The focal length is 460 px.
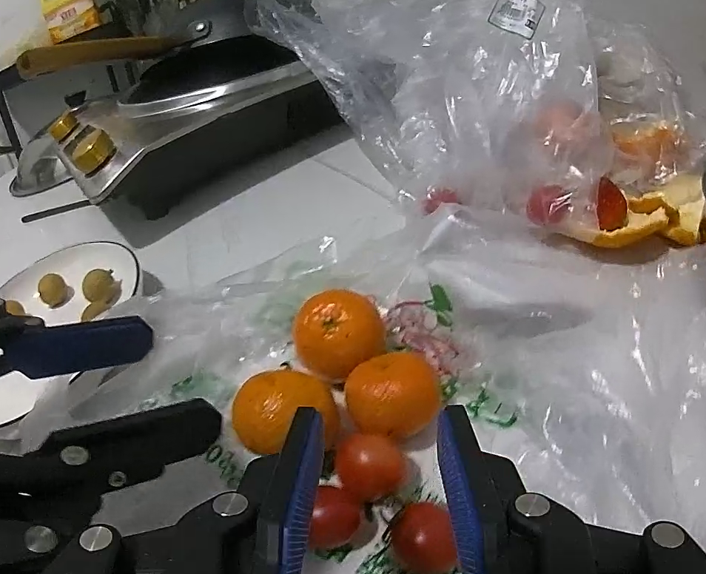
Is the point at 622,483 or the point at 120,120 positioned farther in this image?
the point at 120,120

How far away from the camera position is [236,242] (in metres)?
0.341

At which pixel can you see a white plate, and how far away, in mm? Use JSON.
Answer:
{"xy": [38, 278], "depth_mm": 310}

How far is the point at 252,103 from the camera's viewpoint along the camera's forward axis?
37.3cm

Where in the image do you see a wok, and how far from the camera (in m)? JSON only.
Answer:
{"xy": [213, 62], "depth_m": 0.440}

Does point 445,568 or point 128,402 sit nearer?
point 445,568

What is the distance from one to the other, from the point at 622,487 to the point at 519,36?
25.9cm

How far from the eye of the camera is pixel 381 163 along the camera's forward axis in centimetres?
39.8

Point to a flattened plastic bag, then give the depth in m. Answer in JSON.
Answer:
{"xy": [645, 348], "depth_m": 0.118}

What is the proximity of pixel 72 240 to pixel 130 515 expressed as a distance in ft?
1.076

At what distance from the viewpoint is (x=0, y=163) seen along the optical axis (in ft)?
3.815

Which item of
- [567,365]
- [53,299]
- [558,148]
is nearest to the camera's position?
[567,365]

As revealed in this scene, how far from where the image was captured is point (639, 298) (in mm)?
123

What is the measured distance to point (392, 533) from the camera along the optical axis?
0.479ft

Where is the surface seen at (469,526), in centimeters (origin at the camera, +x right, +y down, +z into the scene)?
(2.1, 4.5, 7.5)

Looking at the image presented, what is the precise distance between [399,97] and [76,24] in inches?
41.27

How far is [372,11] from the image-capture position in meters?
0.264

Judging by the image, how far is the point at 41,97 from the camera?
3.273ft

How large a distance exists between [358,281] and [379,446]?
0.097 metres

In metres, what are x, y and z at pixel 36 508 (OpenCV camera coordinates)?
(-0.073, 0.049, 0.076)

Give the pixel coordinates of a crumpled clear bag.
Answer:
(460, 23)
